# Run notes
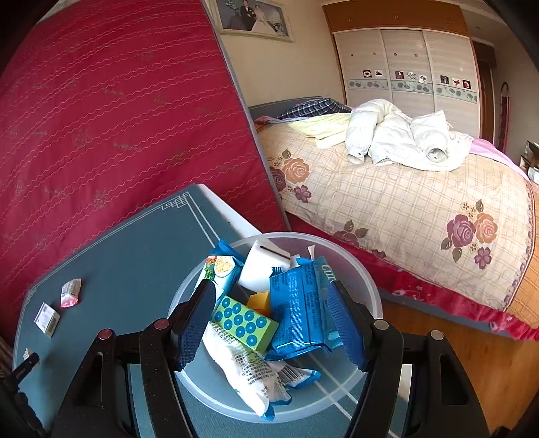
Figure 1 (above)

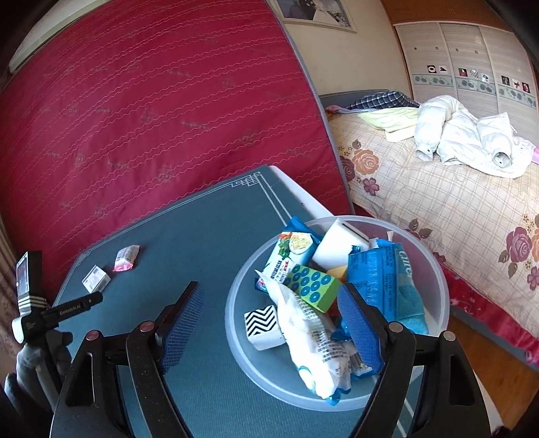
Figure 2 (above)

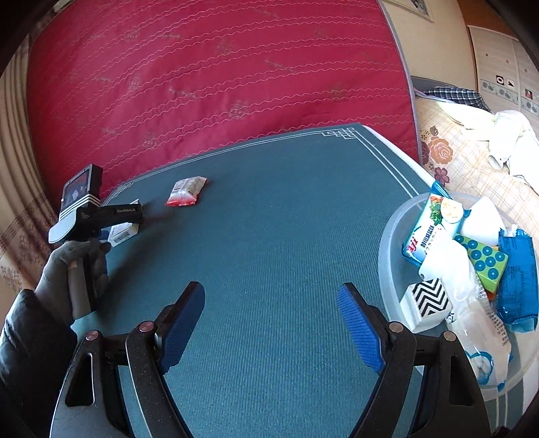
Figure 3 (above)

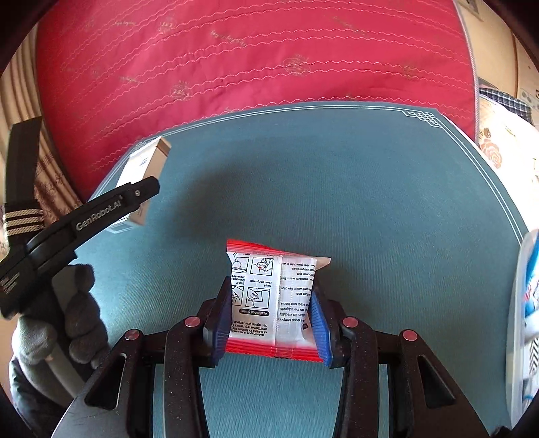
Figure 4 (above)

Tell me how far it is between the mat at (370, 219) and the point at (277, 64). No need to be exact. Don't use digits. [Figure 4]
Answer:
forty-six centimetres
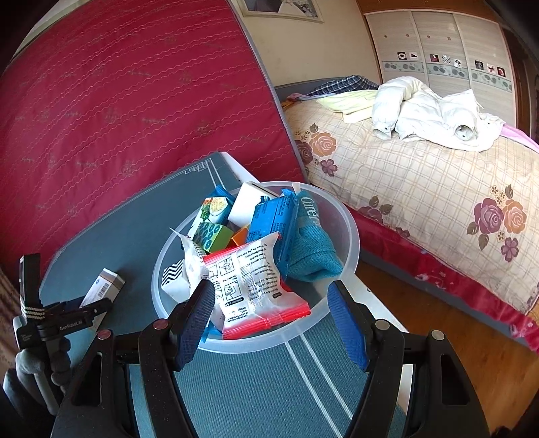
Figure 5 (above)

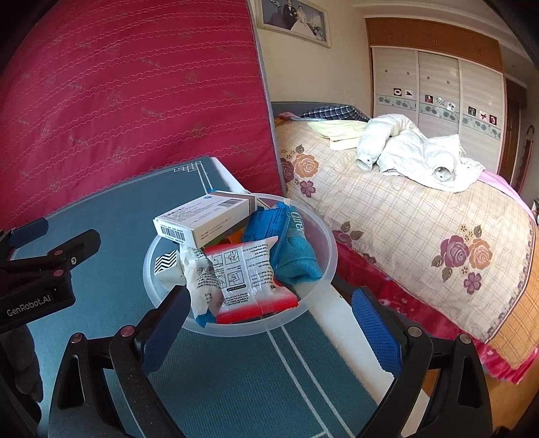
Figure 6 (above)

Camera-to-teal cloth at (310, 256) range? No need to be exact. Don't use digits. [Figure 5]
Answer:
seventeen centimetres
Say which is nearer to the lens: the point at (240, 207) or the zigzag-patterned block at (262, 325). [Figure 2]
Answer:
the zigzag-patterned block at (262, 325)
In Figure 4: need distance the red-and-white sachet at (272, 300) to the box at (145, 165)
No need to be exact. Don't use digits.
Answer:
seventeen centimetres
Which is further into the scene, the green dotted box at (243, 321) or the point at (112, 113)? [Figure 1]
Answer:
the point at (112, 113)
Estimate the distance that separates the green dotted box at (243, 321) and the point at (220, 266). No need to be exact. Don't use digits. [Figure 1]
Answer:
nine centimetres
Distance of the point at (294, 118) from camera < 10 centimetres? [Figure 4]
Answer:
nope
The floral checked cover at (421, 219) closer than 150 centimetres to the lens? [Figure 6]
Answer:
yep
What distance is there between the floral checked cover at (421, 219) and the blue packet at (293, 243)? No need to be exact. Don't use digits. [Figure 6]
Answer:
seventy-two centimetres
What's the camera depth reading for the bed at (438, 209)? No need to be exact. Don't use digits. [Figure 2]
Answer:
sixty centimetres
